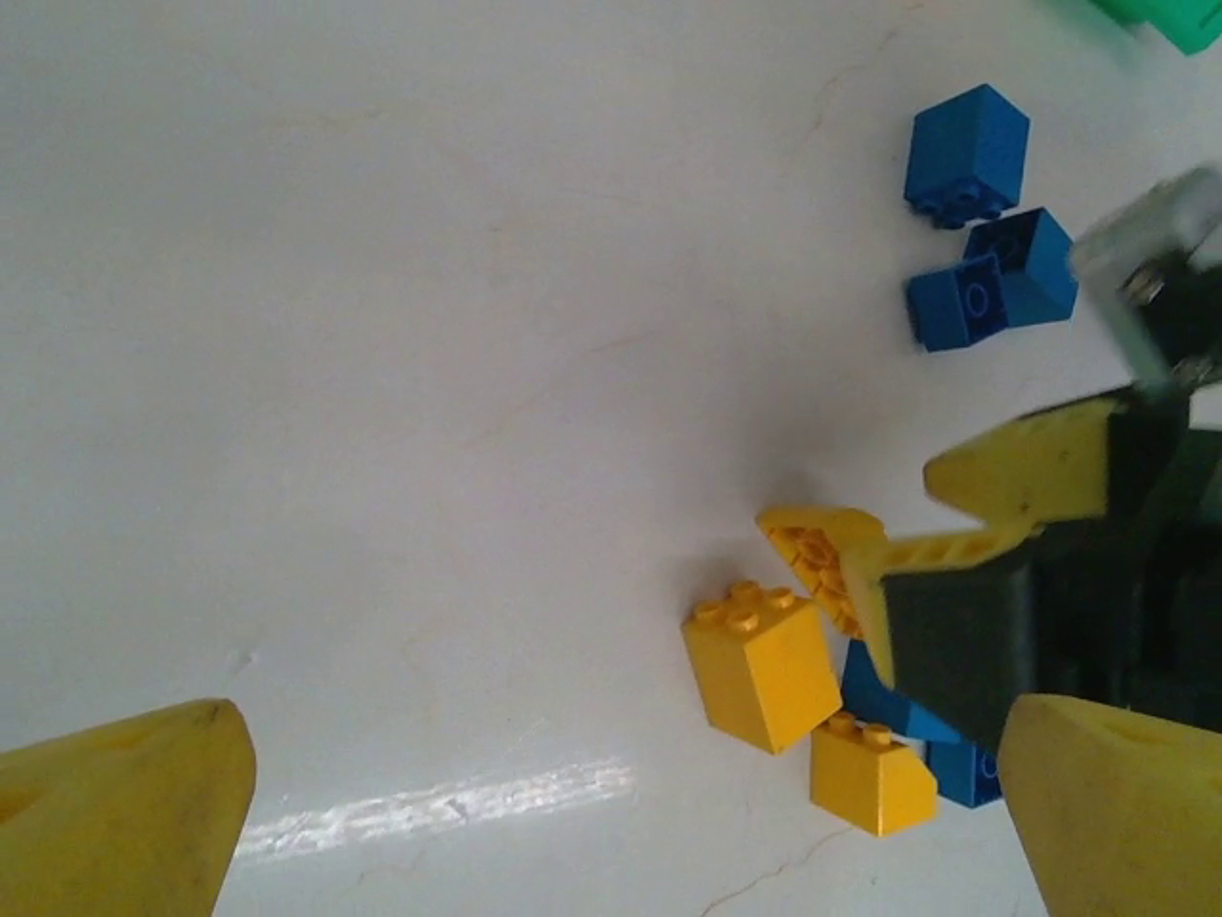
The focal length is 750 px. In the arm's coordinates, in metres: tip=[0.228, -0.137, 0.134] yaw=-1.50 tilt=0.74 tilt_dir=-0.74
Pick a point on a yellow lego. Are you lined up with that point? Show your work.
Yellow lego: pixel (757, 648)
Going straight down, the gripper lands at: (369, 609)
Gap right in the image ~ 0.105 m
Gap up in the image ~ -0.017 m
Image right, in the arm's axes = (cos(yaw), sin(yaw)) = (cos(-1.50), sin(-1.50)) = (0.071, -0.997)
Image up, in the arm's axes = (-sin(yaw), cos(yaw)) = (0.997, 0.071)
Move = gap right * image right + gap up * image up = 0.105 * (0.071, -0.997) + (-0.017) * (0.997, 0.071) = (-0.009, -0.106) m
New position = tip + move = (0.228, -0.137) + (-0.009, -0.106) = (0.219, -0.243) m
Length of the move = sqrt((-0.009)**2 + (-0.106)**2) = 0.106 m
Lined up (within 0.02 m)? 0.106 >= 0.02, so no
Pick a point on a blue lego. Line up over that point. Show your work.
Blue lego: pixel (969, 142)
Going straight down, the gripper lands at: (369, 609)
Gap right in the image ~ 0.217 m
Gap up in the image ~ 0.161 m
Image right, in the arm's axes = (cos(yaw), sin(yaw)) = (cos(-1.50), sin(-1.50)) = (0.071, -0.997)
Image up, in the arm's axes = (-sin(yaw), cos(yaw)) = (0.997, 0.071)
Move = gap right * image right + gap up * image up = 0.217 * (0.071, -0.997) + 0.161 * (0.997, 0.071) = (0.176, -0.205) m
New position = tip + move = (0.228, -0.137) + (0.176, -0.205) = (0.404, -0.342) m
Length of the move = sqrt(0.176**2 + (-0.205)**2) = 0.270 m
Lined up to begin with (within 0.02 m)? 0.270 >= 0.02, so no
